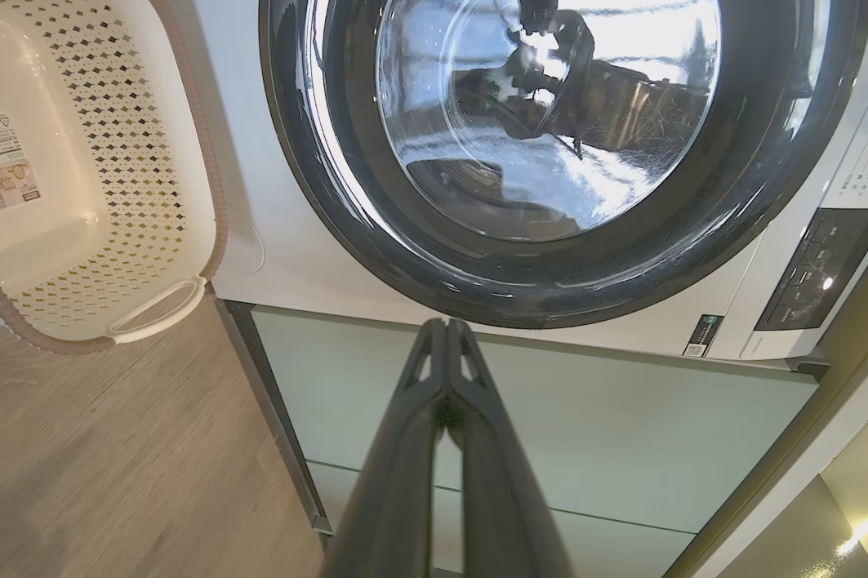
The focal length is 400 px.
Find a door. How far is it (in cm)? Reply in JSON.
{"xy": [743, 194], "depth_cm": 32.9}
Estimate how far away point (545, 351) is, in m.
0.515
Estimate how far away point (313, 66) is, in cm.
35.5
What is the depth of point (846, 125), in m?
0.320
